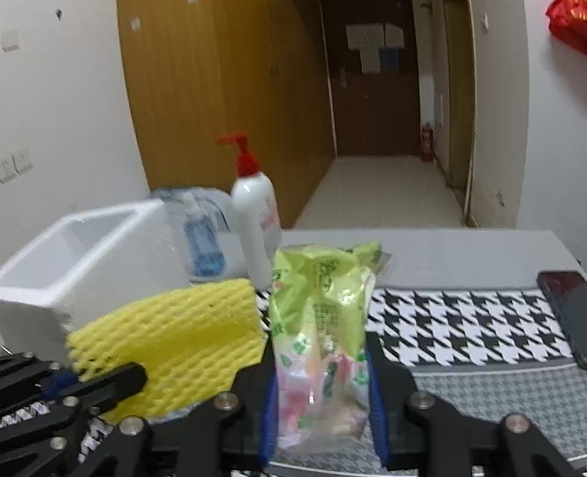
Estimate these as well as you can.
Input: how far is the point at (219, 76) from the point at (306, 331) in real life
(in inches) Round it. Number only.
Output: 57
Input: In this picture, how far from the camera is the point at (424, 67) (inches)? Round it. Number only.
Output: 121
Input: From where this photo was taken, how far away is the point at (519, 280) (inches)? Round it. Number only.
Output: 13
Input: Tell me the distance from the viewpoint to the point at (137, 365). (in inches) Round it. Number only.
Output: 6
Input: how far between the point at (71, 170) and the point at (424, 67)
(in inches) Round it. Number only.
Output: 138
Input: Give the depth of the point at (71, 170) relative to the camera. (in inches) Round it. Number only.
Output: 46
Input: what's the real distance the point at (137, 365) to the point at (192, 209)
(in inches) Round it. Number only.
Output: 12
